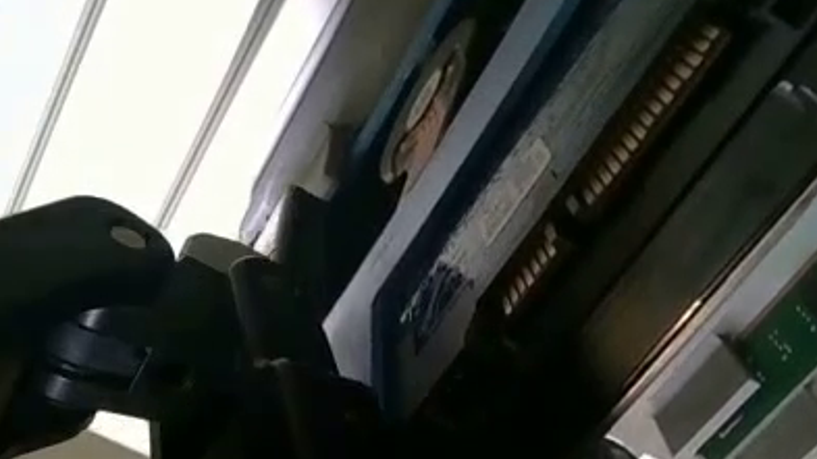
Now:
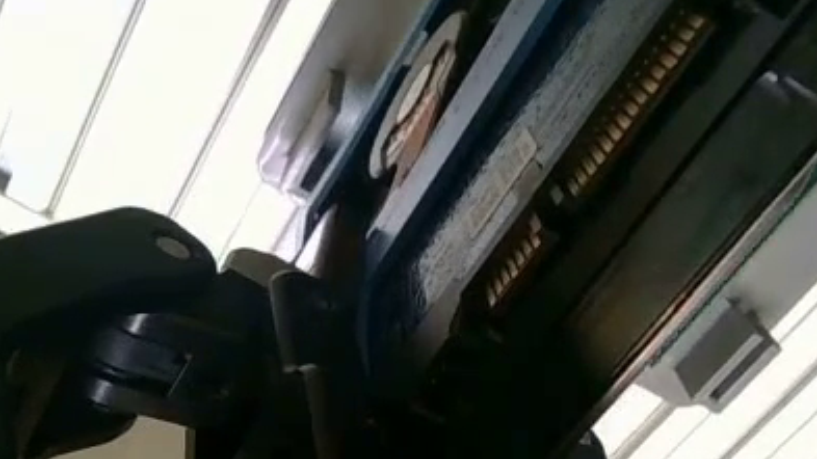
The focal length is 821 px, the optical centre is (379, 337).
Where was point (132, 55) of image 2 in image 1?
[81, 96]
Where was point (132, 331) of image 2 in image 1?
moved
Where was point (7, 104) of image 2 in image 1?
out of view
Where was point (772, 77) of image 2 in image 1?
moved
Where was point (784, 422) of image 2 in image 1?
out of view
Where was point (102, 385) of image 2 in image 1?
on the gripper
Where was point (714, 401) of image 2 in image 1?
out of view
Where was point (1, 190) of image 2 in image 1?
out of view
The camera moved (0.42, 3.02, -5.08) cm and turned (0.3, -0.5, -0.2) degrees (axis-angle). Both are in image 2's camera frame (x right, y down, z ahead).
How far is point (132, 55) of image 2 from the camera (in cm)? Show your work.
Same point in image 1: (81, 96)
Lens distortion: small
With the camera's turn undone = (81, 96) rotated by (-0.3, 0.5, 0.2) degrees = (90, 100)
Parallax in y = 100 - 55 = 45 px
Pixels from centre = 100 - 337 = -237 px
Depth = (focal length · move down - pixels from centre · move ahead) / parallax = (821 · 3.02 - (-237) · (-5.08)) / 45 = (2479.42 - 1203.96) / 45 = 1275.46 / 45 = 28.3 cm
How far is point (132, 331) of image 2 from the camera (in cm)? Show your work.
Same point in image 1: it moved, so can't triangulate
Depth ≈ 9.7 cm
